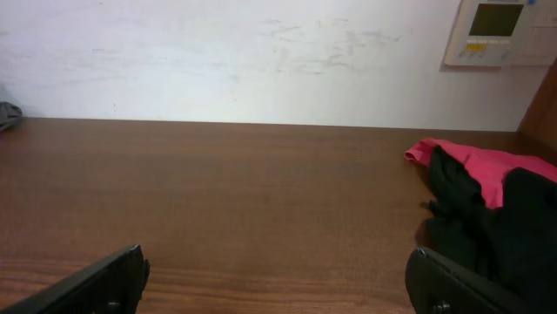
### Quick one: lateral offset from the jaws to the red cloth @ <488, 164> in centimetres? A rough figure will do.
Right: 30 centimetres.

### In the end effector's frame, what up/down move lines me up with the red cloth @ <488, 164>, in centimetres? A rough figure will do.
Down: 10 centimetres.

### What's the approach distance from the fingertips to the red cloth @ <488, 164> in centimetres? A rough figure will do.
29 centimetres.

